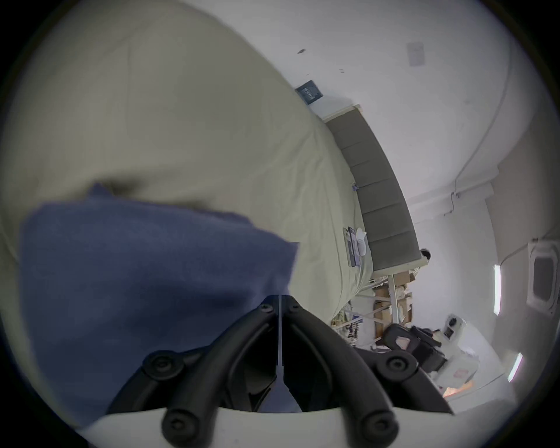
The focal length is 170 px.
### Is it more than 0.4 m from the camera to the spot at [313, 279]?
Nope.

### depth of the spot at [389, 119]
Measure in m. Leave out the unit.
1.192

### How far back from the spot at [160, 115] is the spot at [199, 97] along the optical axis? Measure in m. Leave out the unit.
0.060

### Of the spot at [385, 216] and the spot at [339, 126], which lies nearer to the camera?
spot at [385, 216]

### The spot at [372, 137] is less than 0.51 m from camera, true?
Nope.

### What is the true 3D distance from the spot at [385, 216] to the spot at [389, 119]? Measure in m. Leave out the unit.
1.192

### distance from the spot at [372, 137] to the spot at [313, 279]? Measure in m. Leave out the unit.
1.032

